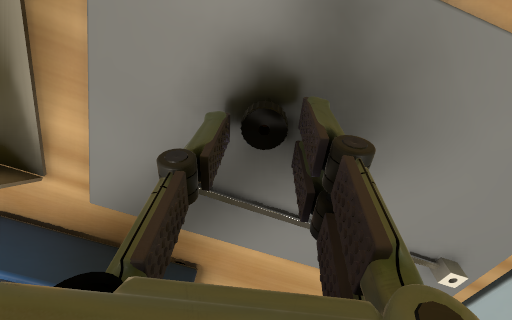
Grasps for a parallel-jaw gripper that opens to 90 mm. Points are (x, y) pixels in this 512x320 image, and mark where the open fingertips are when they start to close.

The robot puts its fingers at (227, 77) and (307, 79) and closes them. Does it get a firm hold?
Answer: No

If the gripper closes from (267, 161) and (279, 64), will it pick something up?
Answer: Yes

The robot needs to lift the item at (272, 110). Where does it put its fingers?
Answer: [[227, 114], [305, 120]]

